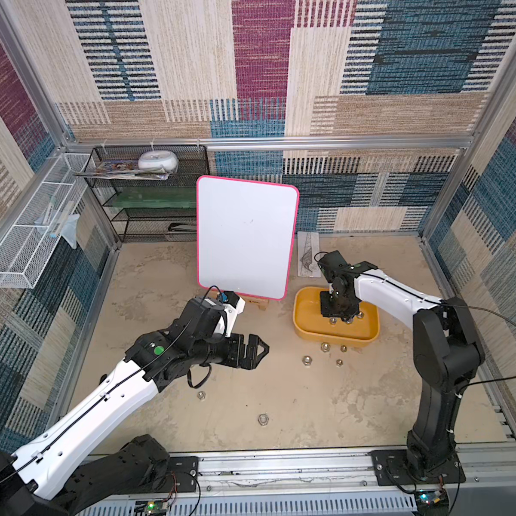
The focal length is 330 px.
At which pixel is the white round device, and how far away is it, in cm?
(164, 160), 90.3 cm
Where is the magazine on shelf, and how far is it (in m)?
(119, 170), 0.933 m
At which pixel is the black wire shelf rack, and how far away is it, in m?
(148, 191), 1.084 m
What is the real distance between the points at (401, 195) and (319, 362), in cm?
65.6
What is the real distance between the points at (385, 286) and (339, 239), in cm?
60.6
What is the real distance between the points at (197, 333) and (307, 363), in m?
0.46
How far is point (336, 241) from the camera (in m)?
1.22
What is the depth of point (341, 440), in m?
0.80
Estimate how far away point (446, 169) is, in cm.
105.8
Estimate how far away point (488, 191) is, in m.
0.93
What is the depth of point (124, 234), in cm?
113.1
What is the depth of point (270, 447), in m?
0.79
